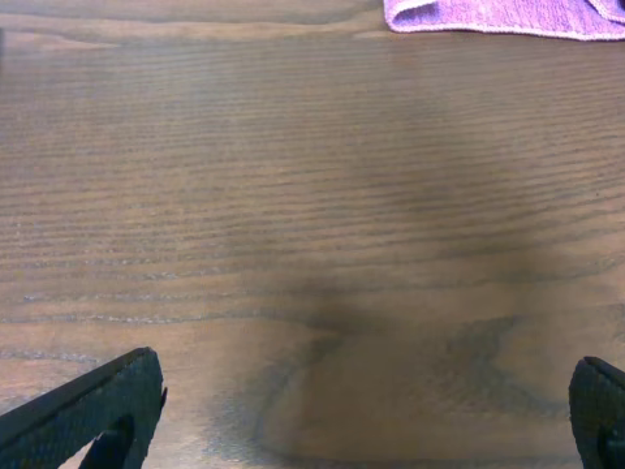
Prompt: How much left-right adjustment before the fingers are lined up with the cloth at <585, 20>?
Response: right 14.2 centimetres

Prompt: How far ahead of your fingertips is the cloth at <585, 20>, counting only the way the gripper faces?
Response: 23.3 centimetres

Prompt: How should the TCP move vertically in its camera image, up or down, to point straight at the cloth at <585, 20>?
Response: up

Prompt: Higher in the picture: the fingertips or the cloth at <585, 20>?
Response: the cloth at <585, 20>

